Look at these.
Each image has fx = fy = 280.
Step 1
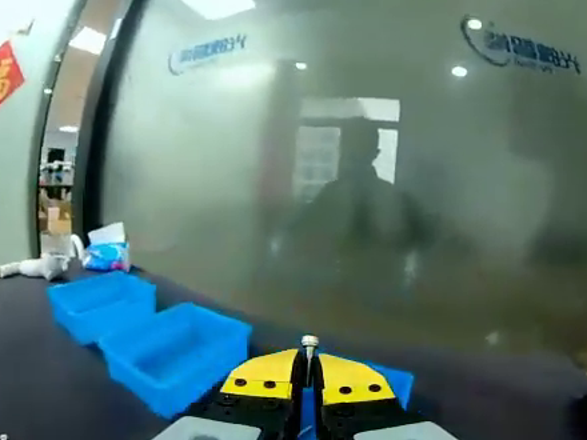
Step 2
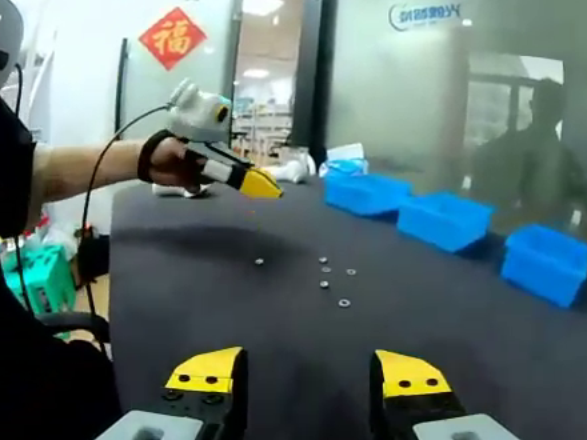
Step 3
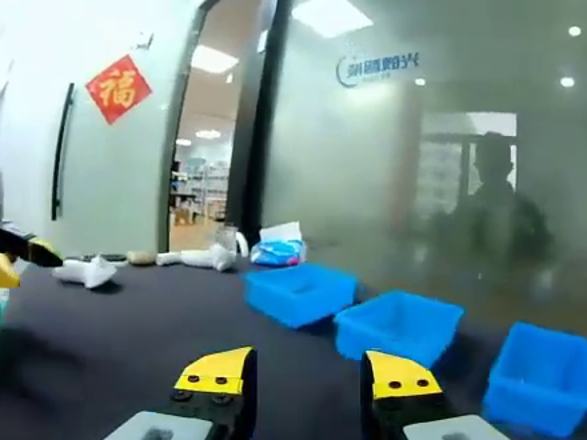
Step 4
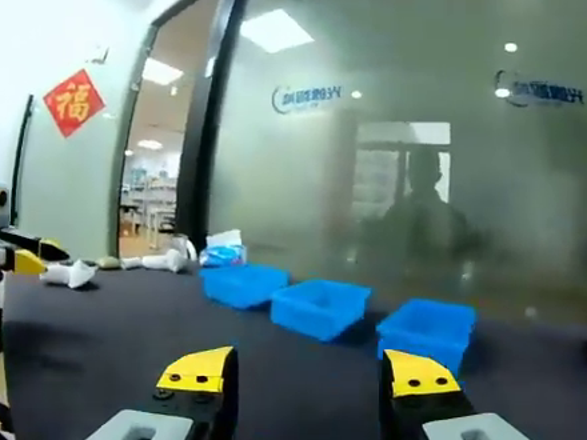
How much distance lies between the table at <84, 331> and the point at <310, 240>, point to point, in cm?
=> Taking depth into account, the table at <84, 331> and the point at <310, 240> are 58.7 cm apart.
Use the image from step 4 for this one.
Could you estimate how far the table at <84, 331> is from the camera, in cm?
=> Measured from the camera, the table at <84, 331> is 29.6 cm away.
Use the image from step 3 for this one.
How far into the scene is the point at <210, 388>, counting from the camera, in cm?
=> The distance between the lens and the point at <210, 388> is 7.0 cm.
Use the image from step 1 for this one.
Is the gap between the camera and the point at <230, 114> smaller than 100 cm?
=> Yes
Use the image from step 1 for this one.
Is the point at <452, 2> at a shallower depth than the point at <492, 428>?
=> No
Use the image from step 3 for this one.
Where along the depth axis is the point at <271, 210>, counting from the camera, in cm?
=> The depth of the point at <271, 210> is 88.7 cm.
